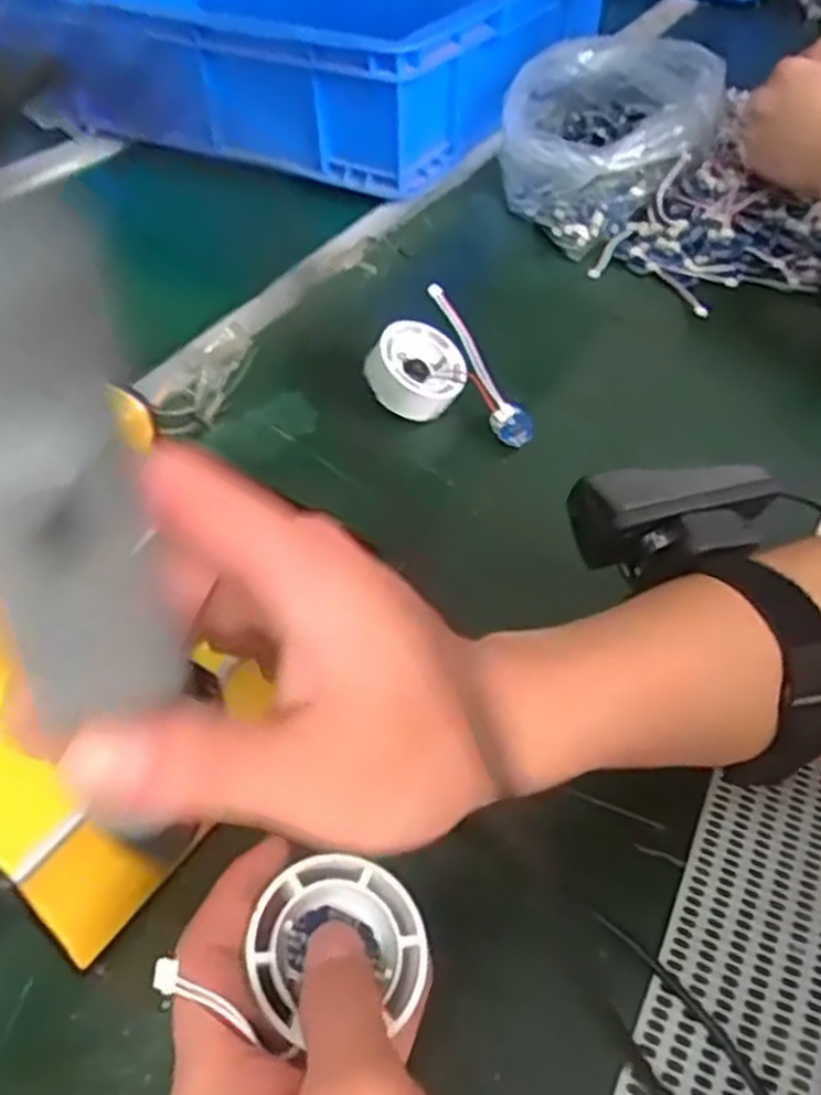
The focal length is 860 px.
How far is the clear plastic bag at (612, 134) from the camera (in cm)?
71.6
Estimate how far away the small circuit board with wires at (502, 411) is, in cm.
50.3
